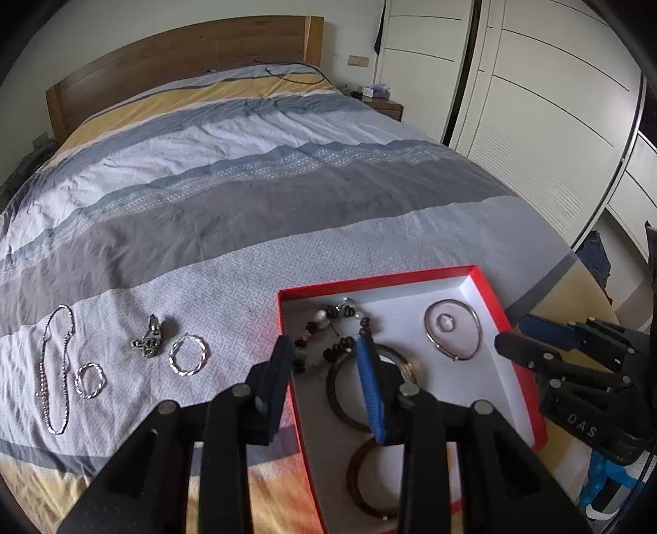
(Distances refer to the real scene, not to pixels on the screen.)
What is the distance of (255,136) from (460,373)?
1.902ft

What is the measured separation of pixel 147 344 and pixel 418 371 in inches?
9.96

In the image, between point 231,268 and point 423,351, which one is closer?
point 423,351

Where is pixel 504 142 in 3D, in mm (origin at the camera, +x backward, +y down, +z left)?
(-867, -655, -872)

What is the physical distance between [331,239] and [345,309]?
9.1 cm

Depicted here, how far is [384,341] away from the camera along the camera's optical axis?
21.7 cm

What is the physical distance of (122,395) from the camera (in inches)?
6.09

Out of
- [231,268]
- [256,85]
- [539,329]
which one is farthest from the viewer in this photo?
[256,85]

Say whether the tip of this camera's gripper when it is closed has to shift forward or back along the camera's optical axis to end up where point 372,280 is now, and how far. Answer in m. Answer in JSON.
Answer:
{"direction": "forward", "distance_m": 0.085}

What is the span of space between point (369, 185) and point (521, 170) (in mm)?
1041

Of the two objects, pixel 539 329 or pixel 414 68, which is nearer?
pixel 539 329

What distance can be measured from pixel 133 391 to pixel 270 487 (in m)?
0.14

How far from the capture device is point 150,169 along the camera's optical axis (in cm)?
39.9

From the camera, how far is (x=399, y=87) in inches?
52.65

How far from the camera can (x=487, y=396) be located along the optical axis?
7.35 inches

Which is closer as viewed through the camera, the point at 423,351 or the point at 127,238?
the point at 423,351

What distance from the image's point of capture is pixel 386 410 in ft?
0.23

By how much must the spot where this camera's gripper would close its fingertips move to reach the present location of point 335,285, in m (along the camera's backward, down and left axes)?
(-0.078, -0.027, -0.009)

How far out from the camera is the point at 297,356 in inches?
7.72

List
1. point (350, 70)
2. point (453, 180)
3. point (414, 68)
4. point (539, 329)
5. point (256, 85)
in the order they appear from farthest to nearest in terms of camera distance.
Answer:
1. point (350, 70)
2. point (414, 68)
3. point (256, 85)
4. point (453, 180)
5. point (539, 329)

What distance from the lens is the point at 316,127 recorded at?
0.58 meters

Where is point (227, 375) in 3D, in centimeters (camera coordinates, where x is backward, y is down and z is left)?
(-18.7, 8.2, 8.1)

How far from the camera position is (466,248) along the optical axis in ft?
0.98

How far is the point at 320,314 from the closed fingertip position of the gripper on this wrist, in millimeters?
83

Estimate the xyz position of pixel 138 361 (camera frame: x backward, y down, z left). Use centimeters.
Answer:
(-18.0, 8.0, 17.6)

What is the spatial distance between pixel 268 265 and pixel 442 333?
0.19 metres

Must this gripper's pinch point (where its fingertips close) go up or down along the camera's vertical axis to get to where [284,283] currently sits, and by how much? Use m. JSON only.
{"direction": "up", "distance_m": 0.028}
